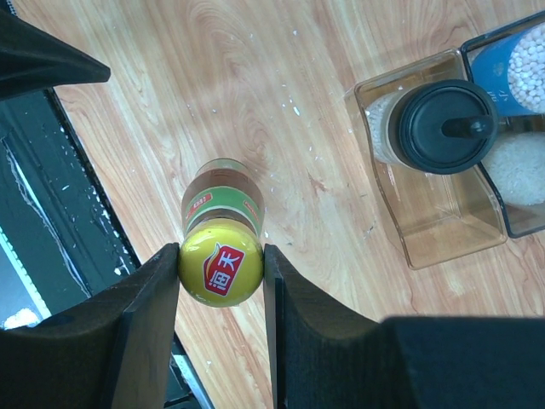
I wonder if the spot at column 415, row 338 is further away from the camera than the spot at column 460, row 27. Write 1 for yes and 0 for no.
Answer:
0
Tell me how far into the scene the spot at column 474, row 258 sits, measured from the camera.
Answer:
15.2 inches
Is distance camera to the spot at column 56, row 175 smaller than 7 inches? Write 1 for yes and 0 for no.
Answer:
0
